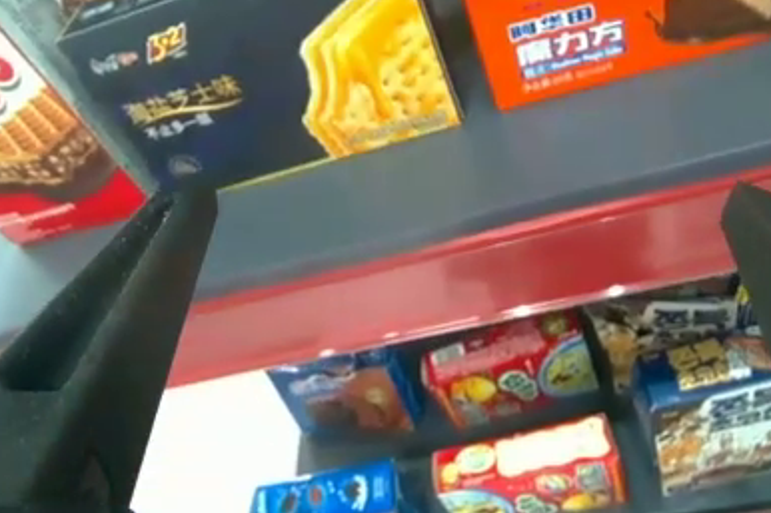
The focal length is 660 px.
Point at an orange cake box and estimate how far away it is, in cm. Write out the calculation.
Pixel: (526, 478)
Opposite edges: (439, 497), (618, 456)
Size in pixels = √((618 − 439)² + (497 − 456)²) = 184 px
True size ≈ 15.2 cm
Depth = focal length × true size / size in pixels = 660 × 15.2 / 184 = 54.5 cm
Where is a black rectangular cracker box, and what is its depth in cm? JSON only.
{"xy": [260, 62], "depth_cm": 29.7}
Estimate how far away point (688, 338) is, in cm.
54.5
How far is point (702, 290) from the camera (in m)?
0.521
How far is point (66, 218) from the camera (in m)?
0.367
